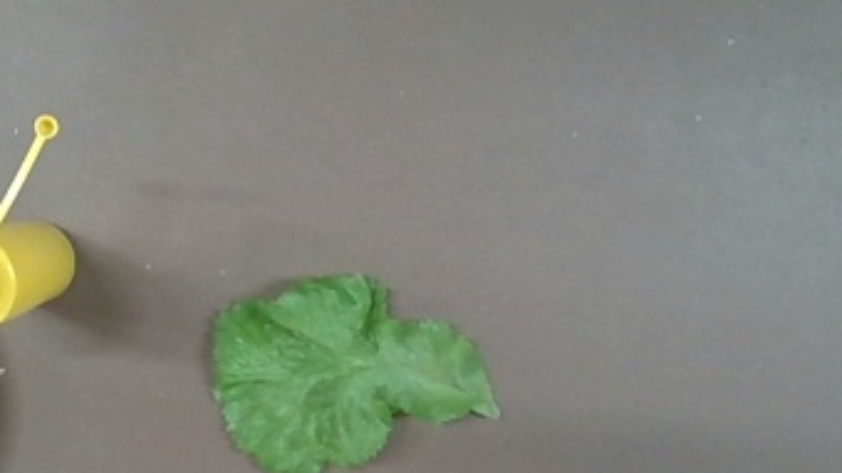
<question>Quick check: the green lettuce leaf wider than 8.9 cm?</question>
<answer>yes</answer>
<question>What's the distance from my viewpoint to the green lettuce leaf?</question>
<answer>approx. 55.6 cm</answer>
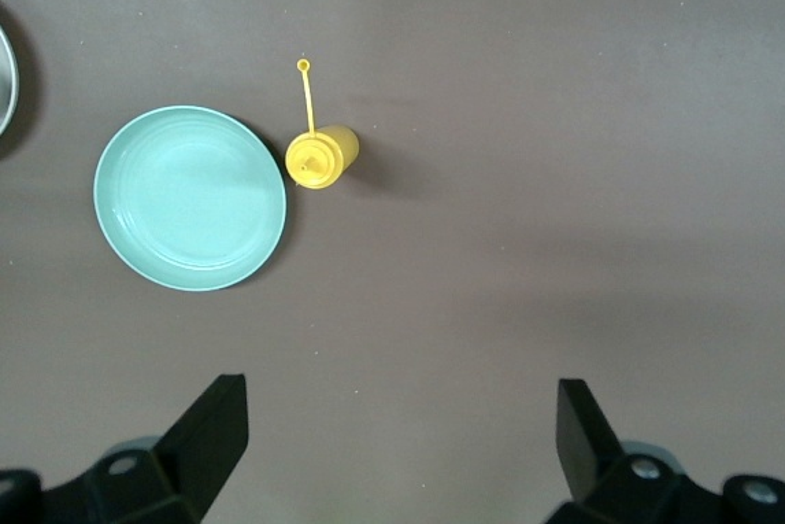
<question>Quick check: the plate seen at (189, 194) wider than 12 cm?</question>
<answer>yes</answer>
<question>What's the distance from my viewpoint to the plate seen at (189, 194)?</question>
<answer>approx. 57.3 cm</answer>
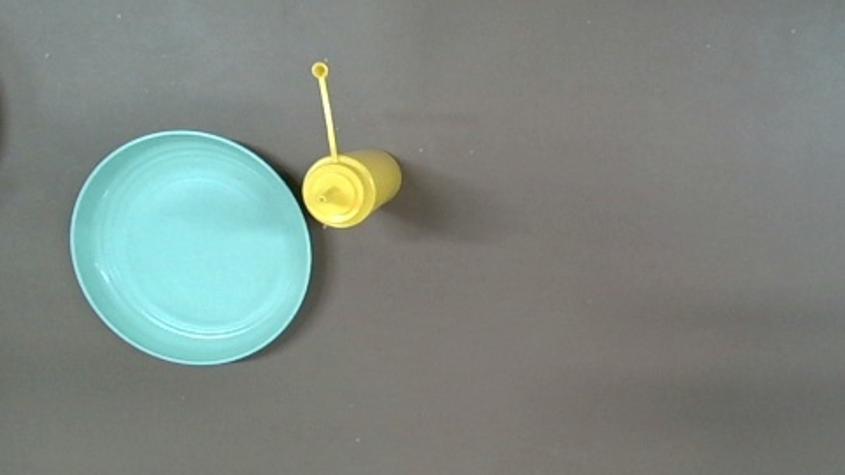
<question>What's the distance from my viewpoint to the plate seen at (188, 230)?</question>
<answer>approx. 57.8 cm</answer>
